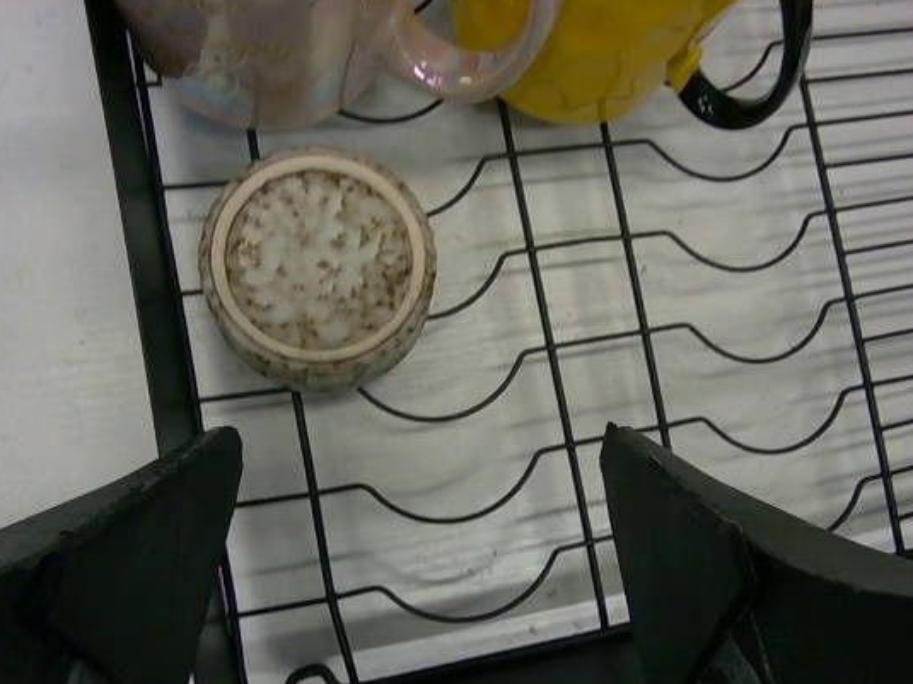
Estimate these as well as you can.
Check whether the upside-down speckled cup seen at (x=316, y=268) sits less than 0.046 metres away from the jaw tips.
no
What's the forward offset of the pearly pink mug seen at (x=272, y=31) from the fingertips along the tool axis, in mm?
The gripper's remaining advance to be level with the pearly pink mug seen at (x=272, y=31) is 102 millimetres.
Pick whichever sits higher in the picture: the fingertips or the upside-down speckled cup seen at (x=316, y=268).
The upside-down speckled cup seen at (x=316, y=268) is higher in the picture.
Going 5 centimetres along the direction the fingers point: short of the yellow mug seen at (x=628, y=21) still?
yes
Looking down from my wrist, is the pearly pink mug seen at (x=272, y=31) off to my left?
yes
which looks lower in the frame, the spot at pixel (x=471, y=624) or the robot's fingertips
The spot at pixel (x=471, y=624) is lower in the frame.
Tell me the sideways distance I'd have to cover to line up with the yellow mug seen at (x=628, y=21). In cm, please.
The lateral move that lines the hand up with the yellow mug seen at (x=628, y=21) is 5.7 centimetres right.
